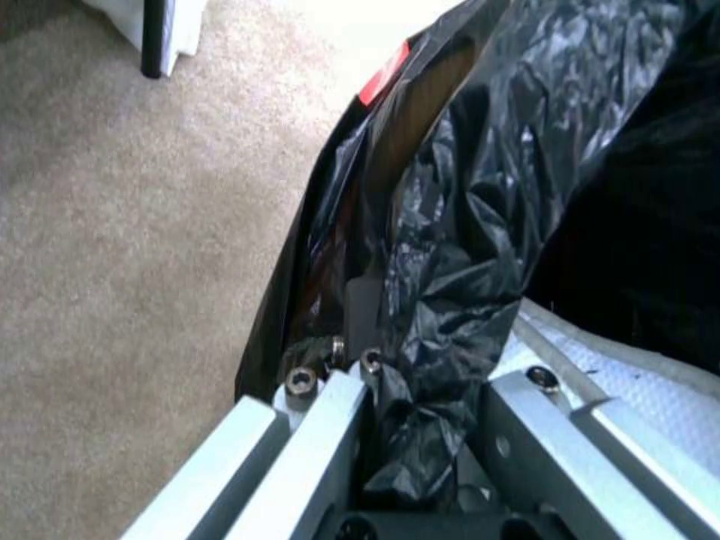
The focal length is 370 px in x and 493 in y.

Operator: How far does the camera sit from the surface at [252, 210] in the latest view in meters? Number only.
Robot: 0.516
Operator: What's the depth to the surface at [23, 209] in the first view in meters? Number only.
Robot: 0.374
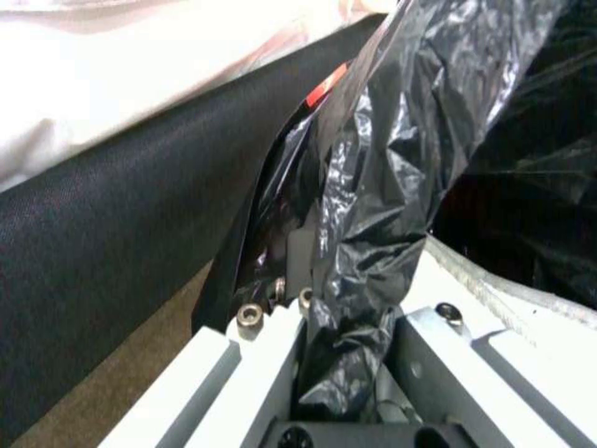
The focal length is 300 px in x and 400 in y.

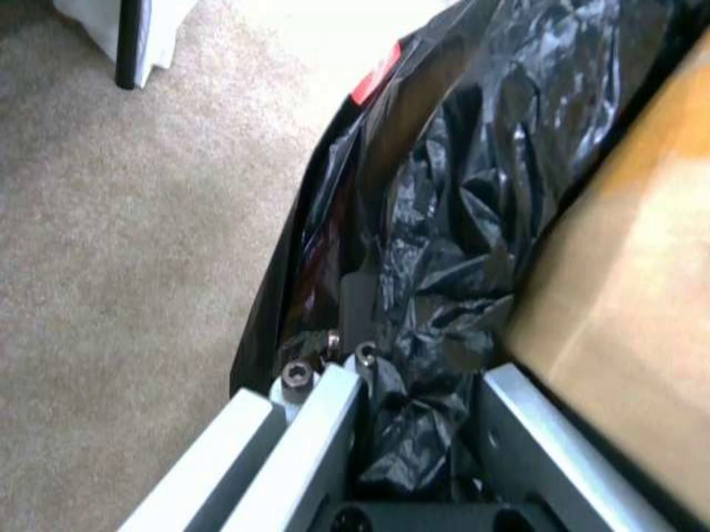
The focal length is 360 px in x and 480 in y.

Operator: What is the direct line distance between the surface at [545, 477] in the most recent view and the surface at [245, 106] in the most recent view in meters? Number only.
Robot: 0.684
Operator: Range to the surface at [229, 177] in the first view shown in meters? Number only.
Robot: 0.518
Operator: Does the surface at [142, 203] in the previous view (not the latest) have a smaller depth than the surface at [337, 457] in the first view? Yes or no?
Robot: no
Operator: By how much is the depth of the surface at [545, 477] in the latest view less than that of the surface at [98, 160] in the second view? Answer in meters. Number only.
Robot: 0.115
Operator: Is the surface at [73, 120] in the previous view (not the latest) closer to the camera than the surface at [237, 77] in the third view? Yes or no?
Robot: yes
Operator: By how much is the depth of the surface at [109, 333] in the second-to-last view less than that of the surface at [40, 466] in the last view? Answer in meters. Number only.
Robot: 0.073
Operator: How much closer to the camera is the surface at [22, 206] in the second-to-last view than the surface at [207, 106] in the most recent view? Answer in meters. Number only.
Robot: 0.447
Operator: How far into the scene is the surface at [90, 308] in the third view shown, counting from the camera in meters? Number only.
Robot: 0.396
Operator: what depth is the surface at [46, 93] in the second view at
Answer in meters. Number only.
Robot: 0.139
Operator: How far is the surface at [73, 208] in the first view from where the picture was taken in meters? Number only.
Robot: 0.398
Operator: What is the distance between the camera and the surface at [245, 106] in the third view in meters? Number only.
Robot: 0.662
